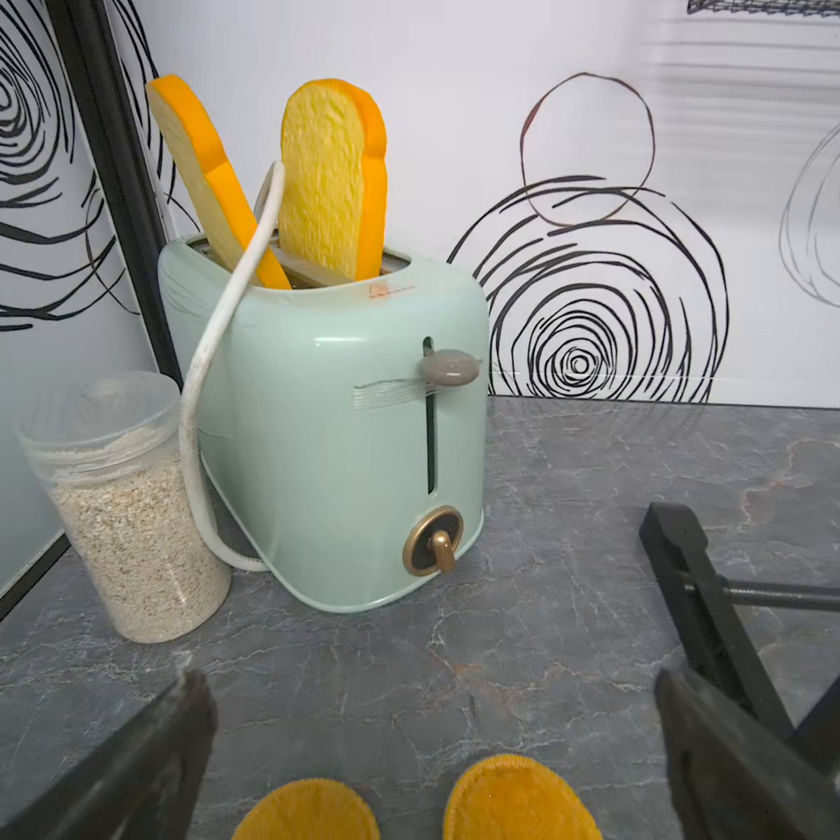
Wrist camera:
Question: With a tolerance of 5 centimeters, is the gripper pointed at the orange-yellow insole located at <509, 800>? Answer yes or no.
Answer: no

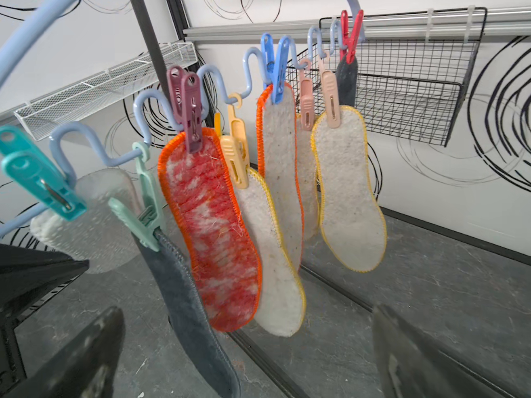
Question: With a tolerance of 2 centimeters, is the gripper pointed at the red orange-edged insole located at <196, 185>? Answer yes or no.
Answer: no

